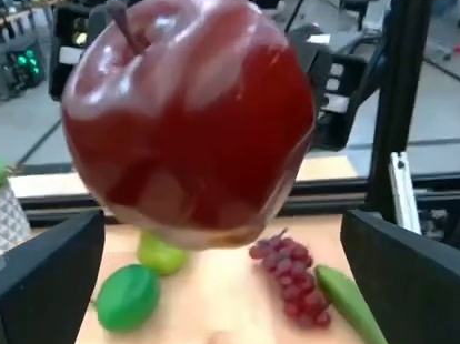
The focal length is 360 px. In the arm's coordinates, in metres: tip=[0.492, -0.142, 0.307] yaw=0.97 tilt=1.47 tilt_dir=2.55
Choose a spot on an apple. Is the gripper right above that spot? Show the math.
Apple: pixel (187, 110)
Going straight down, the gripper lands at: (222, 231)
Offset right in the picture: about -0.007 m
Offset up in the picture: about -0.006 m (measured parallel to the ground, though from here the point appears above the landing spot)
Picture right, in the arm's axes = (cos(yaw), sin(yaw)) = (cos(0.97), sin(0.97)) = (0.565, 0.825)
Picture up, in the arm's axes = (-sin(yaw), cos(yaw)) = (-0.825, 0.565)
Move = offset right * picture right + offset up * picture up = -0.007 * (0.565, 0.825) + (-0.006) * (-0.825, 0.565) = (0.001, -0.009) m
New position = tip + move = (0.492, -0.142) + (0.001, -0.009) = (0.493, -0.151) m
Length of the move = sqrt(0.001^2 + (-0.009)^2) = 0.009 m
Lined up (within 0.02 m)? 0.009 < 0.02, so yes
